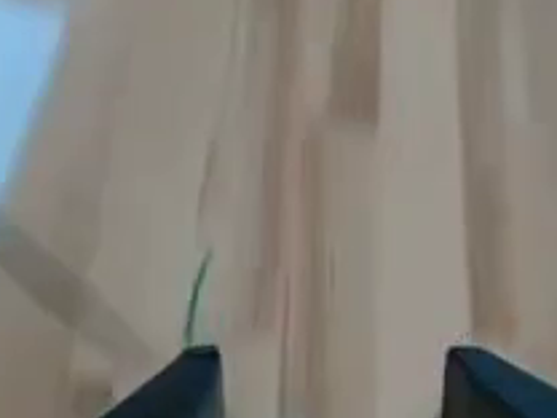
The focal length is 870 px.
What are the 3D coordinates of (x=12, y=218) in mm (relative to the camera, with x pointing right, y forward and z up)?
(-115, 374, -4)

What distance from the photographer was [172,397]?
8.8cm

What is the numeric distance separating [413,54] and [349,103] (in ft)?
0.188

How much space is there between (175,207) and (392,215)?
107 millimetres

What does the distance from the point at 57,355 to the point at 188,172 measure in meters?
0.108

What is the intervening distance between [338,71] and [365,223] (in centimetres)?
9.3

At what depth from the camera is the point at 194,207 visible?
15.79 inches

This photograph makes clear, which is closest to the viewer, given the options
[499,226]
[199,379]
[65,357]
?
[199,379]

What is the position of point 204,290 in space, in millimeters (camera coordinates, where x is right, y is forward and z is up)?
(-32, 381, -36)

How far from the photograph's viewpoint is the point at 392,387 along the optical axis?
1.248 ft

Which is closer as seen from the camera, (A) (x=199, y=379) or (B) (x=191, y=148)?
(A) (x=199, y=379)

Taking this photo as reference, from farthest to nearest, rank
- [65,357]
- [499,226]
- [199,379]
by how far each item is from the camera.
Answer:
[499,226] → [65,357] → [199,379]

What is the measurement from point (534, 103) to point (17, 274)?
0.973 ft

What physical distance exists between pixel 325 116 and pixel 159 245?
117 millimetres

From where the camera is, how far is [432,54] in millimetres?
490

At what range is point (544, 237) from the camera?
44.4 cm

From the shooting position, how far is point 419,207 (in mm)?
434

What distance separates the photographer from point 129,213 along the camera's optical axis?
0.391 m

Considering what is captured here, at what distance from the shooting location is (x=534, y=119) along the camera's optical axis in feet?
1.590

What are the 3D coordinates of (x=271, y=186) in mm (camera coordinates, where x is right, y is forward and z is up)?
(-3, 418, 11)

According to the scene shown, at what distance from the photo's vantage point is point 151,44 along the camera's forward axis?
17.42 inches
